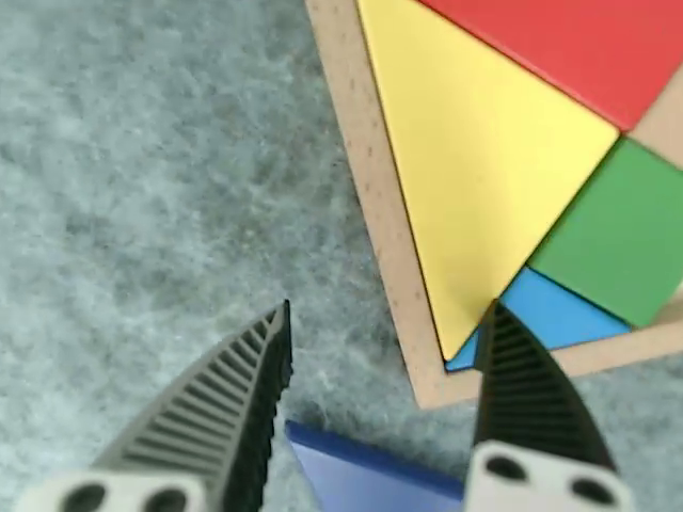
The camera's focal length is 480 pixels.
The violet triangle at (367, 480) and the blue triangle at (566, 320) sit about 2.7 inches from each other.
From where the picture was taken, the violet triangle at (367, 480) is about 5.3 inches away.
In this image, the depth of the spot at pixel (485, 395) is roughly 3.6 inches.
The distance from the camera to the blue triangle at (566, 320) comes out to 4.8 inches.
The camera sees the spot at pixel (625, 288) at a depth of 4.6 inches.
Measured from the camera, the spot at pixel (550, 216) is 4.4 inches away.
